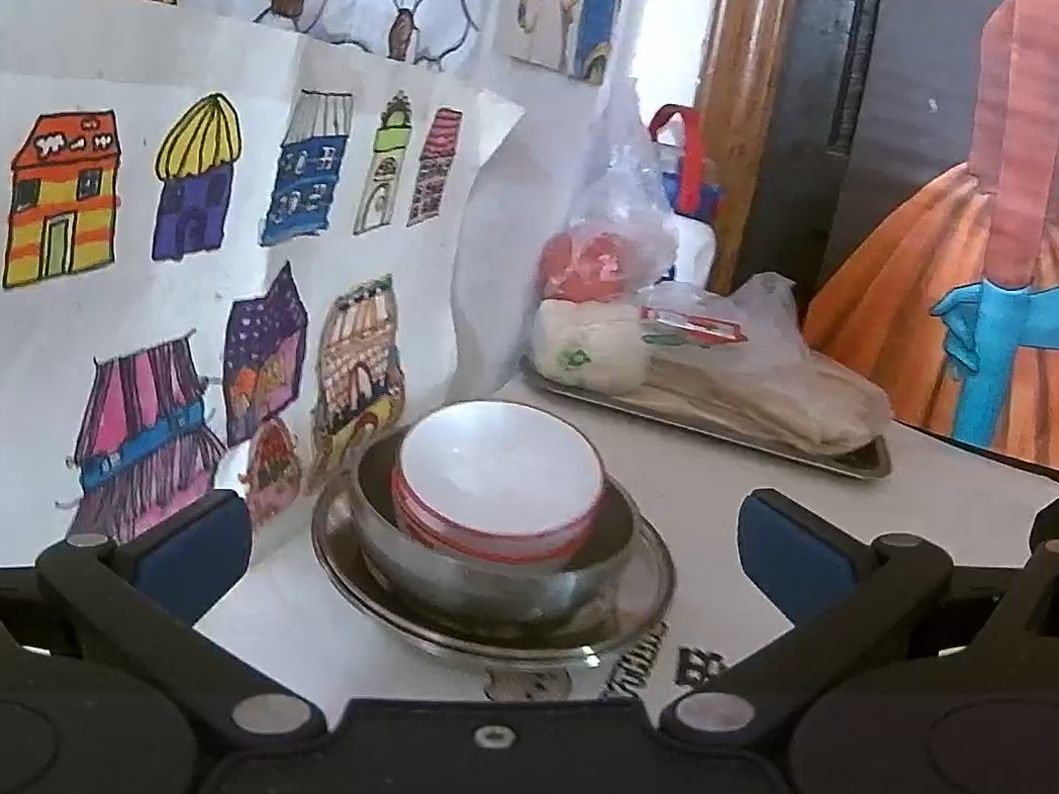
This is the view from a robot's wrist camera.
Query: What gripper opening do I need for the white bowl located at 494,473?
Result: Somewhere near 88 mm.
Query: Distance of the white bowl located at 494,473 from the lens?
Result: Roughly 316 mm.
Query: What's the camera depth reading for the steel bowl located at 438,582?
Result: The steel bowl located at 438,582 sits about 276 mm away.
